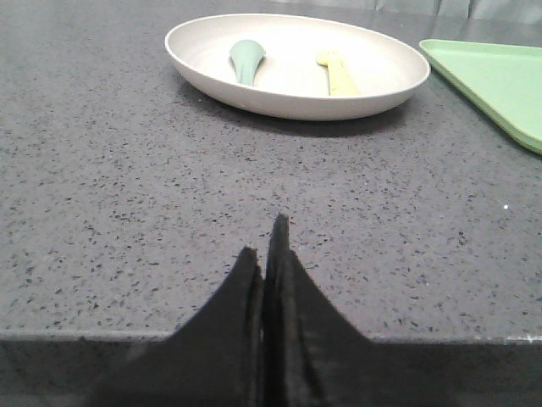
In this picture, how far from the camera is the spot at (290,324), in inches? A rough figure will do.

3

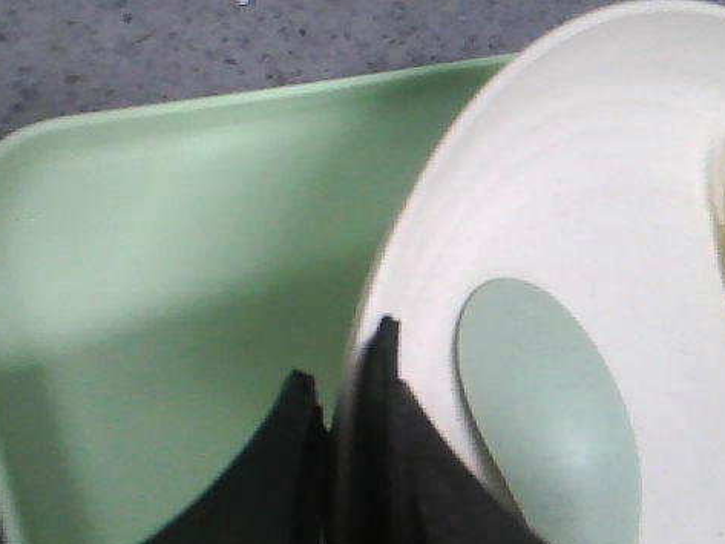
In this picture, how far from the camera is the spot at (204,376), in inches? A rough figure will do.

8

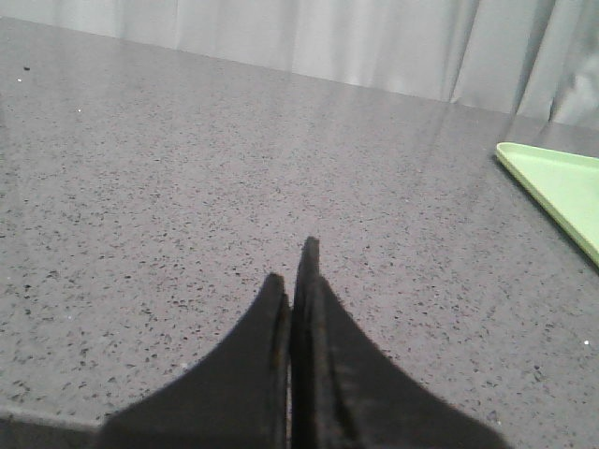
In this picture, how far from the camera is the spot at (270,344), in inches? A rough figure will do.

3

